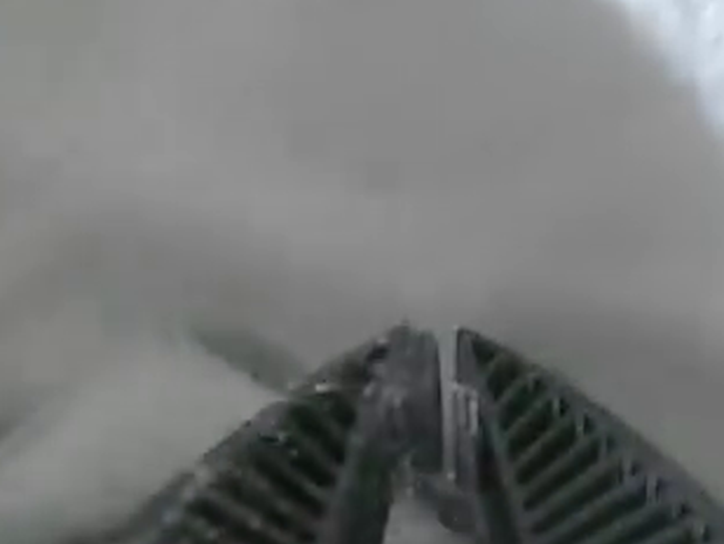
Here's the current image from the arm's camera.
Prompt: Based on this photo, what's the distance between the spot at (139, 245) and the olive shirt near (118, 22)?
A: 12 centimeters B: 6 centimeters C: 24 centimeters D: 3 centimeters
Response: D

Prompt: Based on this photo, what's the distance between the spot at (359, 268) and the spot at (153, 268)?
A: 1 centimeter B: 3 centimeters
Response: B

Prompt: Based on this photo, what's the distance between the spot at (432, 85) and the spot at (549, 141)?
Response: 2 centimeters

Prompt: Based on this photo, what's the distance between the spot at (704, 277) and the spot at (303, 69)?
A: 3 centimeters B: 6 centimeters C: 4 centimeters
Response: B

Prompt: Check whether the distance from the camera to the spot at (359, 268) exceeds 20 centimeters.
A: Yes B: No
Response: B

